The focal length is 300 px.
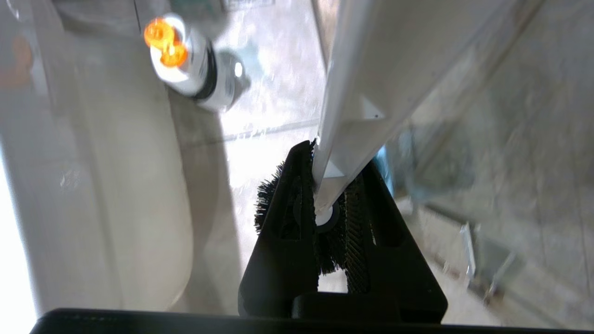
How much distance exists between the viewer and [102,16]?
0.544 metres

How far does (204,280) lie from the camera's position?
0.588 meters

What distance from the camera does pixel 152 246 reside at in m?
0.423

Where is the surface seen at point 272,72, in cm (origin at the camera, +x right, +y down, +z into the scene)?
(-5.2, -17.9, 56.5)

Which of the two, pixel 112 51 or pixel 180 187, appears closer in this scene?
pixel 112 51

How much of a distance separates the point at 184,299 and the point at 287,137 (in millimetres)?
380

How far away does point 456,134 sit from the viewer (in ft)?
1.869

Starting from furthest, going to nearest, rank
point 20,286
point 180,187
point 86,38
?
point 180,187 > point 86,38 > point 20,286

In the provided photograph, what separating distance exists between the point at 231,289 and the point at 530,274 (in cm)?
59.8

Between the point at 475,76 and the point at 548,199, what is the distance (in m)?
0.285

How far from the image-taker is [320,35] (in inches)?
21.62

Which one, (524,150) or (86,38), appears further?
(524,150)

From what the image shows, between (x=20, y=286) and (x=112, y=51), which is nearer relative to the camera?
(x=20, y=286)

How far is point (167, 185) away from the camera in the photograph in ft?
1.640

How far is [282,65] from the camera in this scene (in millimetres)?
565

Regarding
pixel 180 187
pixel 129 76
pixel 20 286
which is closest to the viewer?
pixel 20 286

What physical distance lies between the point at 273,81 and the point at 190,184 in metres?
0.252

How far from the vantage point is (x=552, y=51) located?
0.564m

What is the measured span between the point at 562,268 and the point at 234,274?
2.145 feet

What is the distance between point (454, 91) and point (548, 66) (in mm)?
188

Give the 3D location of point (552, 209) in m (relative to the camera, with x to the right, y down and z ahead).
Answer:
(0.501, 0.083, 0.588)

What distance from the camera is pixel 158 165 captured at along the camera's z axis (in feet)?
1.562

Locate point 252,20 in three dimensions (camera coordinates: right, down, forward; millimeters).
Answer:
(-89, -275, 557)
